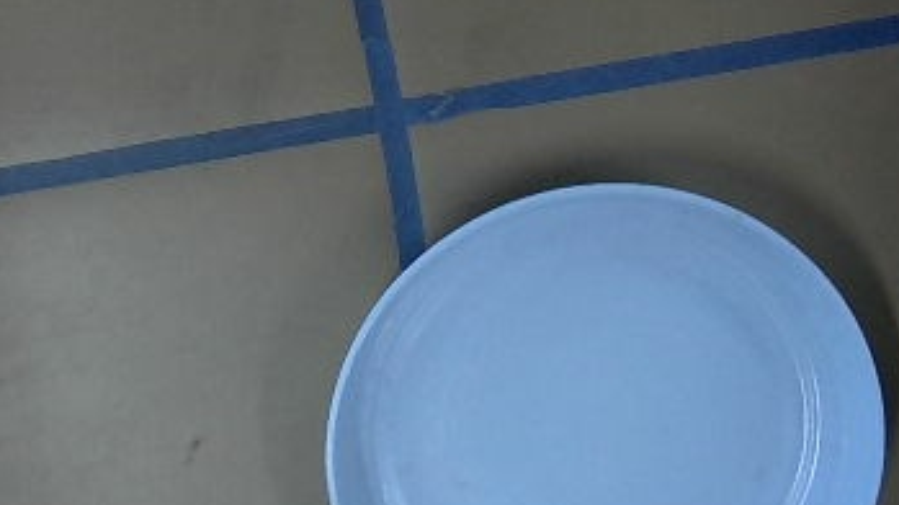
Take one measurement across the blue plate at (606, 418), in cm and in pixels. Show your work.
True size ≈ 20.0 cm
Opposite edges: (328, 447), (882, 447)
Apparent size = 882 - 328 = 554 px
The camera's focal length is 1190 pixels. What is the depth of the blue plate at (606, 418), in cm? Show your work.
Distance from the camera = focal length × true size / apparent size = 1190 × 20.0 / 554 = 43.0 cm
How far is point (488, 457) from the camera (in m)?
0.449
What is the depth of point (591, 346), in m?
0.438
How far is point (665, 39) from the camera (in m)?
0.413
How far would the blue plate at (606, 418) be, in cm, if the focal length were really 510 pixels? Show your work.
Distance from the camera = focal length × true size / apparent size = 510 × 20.0 / 554 = 18.4 cm
